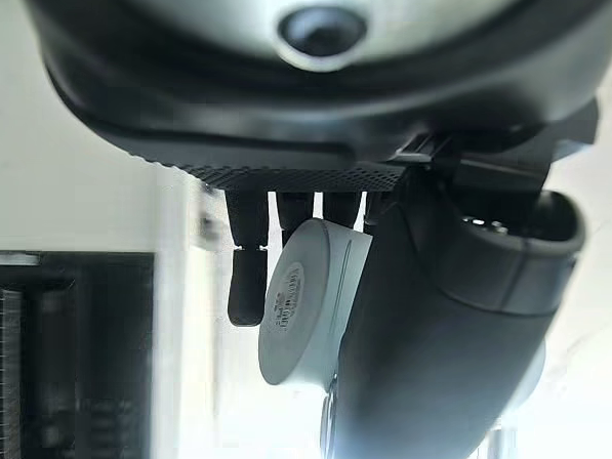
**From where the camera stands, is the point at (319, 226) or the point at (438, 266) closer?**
Checking the point at (319, 226) against the point at (438, 266), the one with less depth is the point at (438, 266).

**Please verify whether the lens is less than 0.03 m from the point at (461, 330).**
nope

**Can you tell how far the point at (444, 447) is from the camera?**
The scene depth at the point at (444, 447) is 0.068 m.

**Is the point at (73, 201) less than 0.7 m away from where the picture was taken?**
yep

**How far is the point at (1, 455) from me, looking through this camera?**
The distance between the camera and the point at (1, 455) comes out to 0.459 m.

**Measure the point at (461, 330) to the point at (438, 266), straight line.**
The actual distance between the point at (461, 330) and the point at (438, 266) is close to 0.014 m.

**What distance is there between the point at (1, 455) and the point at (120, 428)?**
The point at (120, 428) lies at a distance from the point at (1, 455) of about 0.178 m.

